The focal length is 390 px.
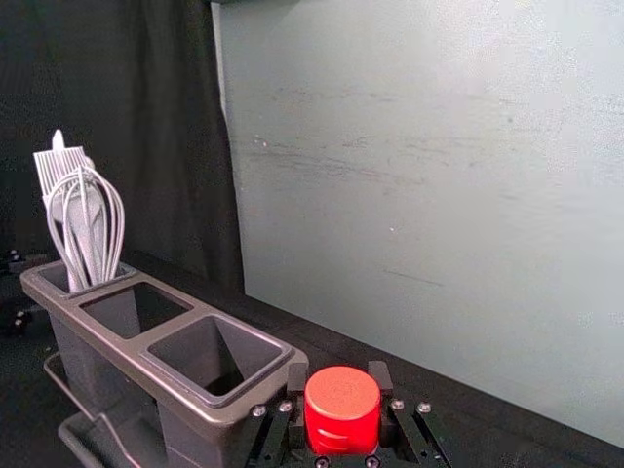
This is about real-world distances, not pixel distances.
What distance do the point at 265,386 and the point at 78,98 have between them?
782 millimetres

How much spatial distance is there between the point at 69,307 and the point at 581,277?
638mm

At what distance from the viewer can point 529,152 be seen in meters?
0.556

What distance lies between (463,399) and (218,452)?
28.9 centimetres

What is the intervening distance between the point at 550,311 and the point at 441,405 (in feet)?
1.115

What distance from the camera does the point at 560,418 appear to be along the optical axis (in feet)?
2.102

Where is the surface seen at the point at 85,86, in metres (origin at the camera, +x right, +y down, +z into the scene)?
(-0.439, -0.289, 0.738)

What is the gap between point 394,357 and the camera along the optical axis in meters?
0.445

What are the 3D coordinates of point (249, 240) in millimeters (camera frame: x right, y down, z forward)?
(-159, 14, 984)

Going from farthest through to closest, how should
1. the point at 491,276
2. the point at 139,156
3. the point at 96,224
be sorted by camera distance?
the point at 139,156, the point at 491,276, the point at 96,224

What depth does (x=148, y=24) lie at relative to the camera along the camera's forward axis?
76.9 cm

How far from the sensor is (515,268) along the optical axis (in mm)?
615

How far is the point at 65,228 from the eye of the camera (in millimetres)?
281

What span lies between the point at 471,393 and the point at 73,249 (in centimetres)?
38.7

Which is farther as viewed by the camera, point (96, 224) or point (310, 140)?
point (310, 140)

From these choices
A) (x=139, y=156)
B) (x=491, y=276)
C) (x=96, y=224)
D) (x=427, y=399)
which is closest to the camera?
(x=96, y=224)

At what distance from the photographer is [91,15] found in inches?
27.93

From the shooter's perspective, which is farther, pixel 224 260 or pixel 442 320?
pixel 224 260

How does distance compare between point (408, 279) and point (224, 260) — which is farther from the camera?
point (224, 260)

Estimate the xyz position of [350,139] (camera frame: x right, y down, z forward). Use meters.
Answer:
(0.074, -0.180, 0.726)

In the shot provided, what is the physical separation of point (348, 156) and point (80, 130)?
20.99 inches

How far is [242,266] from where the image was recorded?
1020 mm

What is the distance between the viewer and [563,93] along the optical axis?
1.684 feet
